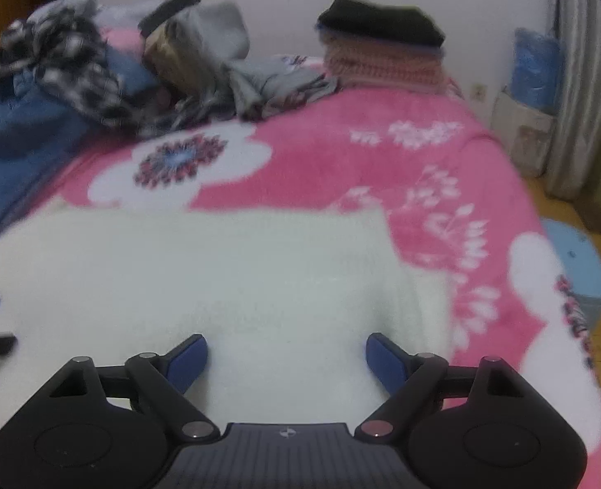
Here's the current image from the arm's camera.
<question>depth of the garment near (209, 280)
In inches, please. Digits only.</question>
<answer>7.3</answer>
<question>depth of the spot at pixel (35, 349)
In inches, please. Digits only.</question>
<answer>5.7</answer>
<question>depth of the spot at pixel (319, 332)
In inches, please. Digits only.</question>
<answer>6.0</answer>
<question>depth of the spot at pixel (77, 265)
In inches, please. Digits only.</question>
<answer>8.1</answer>
